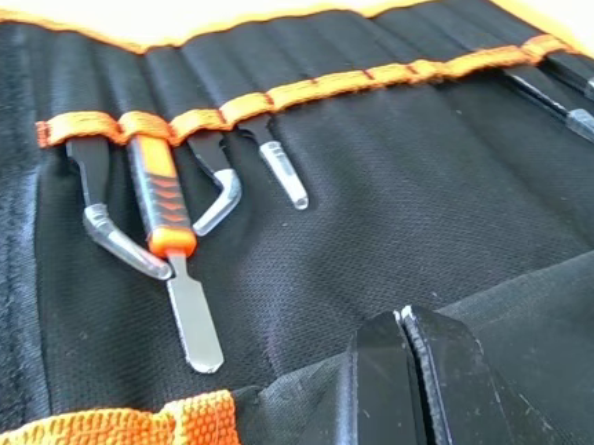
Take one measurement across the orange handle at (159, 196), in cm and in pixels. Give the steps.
True span ≈ 1.0 cm
Opposite edges: (138, 202), (181, 190)
Span in the image = √((181 − 138)² + (202 − 190)²) = 45 px
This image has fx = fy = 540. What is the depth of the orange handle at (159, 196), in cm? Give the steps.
Depth = focal length × true span ÷ span in the image = 540 × 1.0 ÷ 45 = 12.0 cm
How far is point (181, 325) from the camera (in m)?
0.106
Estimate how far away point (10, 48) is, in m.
0.169
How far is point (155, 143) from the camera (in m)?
0.142
